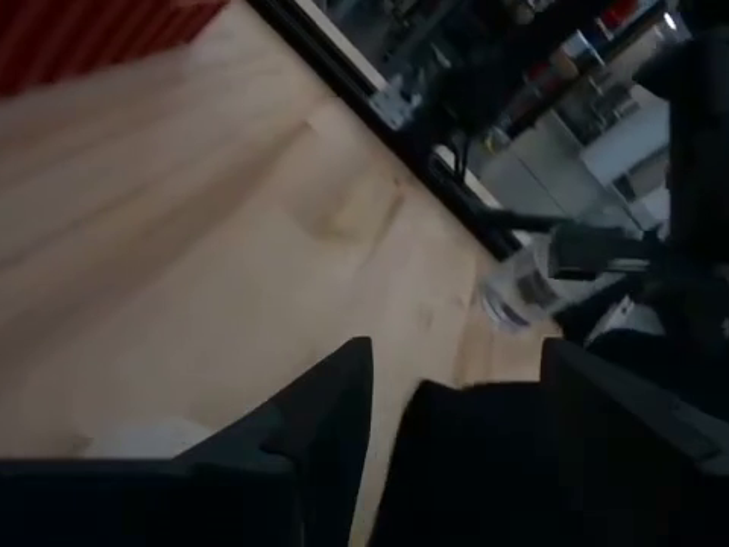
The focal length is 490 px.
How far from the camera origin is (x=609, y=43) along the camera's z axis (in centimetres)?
383.2

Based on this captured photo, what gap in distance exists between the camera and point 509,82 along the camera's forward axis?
1.884 ft

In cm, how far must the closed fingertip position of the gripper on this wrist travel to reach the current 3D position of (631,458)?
4.5

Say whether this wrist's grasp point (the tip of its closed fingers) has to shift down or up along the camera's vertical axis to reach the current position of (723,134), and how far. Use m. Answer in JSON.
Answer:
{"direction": "up", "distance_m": 0.087}

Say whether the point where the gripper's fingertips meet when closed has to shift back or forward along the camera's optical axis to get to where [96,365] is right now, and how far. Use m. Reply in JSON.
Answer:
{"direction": "forward", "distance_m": 0.160}

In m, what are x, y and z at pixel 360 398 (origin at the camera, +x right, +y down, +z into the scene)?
(0.000, 0.023, 0.090)

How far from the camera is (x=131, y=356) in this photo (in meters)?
0.281

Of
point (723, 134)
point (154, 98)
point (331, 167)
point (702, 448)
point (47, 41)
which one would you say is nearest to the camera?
point (702, 448)

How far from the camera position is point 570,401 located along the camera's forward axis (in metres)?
0.086

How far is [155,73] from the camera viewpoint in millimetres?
430

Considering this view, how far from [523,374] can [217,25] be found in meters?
0.515

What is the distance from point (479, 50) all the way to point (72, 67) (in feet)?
1.384

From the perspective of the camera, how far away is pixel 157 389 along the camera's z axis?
280 millimetres

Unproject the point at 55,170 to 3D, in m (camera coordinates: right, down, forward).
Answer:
(-0.185, -0.062, 0.315)

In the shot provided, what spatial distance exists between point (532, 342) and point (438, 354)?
0.217 metres

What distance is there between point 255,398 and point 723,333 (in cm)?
26.8

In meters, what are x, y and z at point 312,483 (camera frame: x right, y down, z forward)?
(-0.007, 0.027, 0.064)

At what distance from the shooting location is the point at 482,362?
523 millimetres

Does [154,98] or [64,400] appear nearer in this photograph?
[64,400]

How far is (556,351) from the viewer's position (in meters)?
0.094

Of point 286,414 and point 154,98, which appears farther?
point 154,98

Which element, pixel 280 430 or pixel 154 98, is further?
pixel 154 98

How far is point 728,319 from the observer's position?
0.227 m

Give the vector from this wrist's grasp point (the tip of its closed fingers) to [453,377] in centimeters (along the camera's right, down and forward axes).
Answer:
(6.5, 8.1, 36.4)

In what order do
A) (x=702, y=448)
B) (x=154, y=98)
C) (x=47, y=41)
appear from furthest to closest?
(x=154, y=98) > (x=47, y=41) > (x=702, y=448)

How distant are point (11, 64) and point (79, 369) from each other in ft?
0.553

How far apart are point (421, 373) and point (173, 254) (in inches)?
9.02
